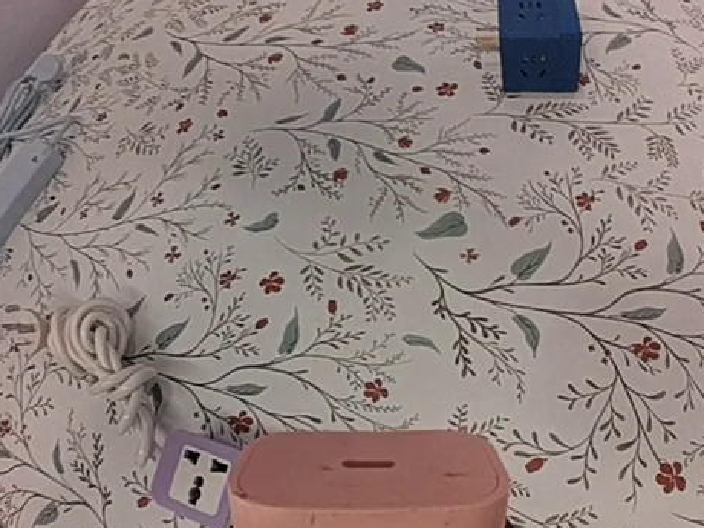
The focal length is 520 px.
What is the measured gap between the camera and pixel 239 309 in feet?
1.151

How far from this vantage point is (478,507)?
65 millimetres

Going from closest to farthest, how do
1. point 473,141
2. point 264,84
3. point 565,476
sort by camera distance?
point 565,476
point 473,141
point 264,84

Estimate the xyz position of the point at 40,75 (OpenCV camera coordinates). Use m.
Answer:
(-0.387, -0.235, 0.542)

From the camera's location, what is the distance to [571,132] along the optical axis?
1.129 feet

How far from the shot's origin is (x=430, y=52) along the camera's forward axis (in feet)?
1.356

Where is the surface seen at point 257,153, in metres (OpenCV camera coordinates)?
(-0.076, -0.089, 0.411)

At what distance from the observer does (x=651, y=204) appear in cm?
30.5

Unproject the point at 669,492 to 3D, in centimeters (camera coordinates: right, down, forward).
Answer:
(17.3, 12.4, 23.0)

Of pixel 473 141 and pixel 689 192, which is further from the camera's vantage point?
pixel 473 141

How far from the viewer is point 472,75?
39.0cm

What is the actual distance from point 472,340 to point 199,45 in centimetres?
41.8

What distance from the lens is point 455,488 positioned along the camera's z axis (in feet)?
0.228

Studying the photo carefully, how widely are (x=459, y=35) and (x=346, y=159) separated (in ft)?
0.515

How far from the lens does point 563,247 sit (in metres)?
0.310

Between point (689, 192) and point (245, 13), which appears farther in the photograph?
point (245, 13)

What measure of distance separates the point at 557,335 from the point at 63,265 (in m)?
0.403

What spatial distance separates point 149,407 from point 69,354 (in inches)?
2.95

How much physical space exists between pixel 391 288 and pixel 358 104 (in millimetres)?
163

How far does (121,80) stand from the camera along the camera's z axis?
52.3 centimetres

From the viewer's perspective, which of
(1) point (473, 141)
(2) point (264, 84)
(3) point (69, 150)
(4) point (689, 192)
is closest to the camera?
(4) point (689, 192)

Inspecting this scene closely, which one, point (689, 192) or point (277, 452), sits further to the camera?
point (689, 192)

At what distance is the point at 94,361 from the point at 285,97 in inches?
10.38
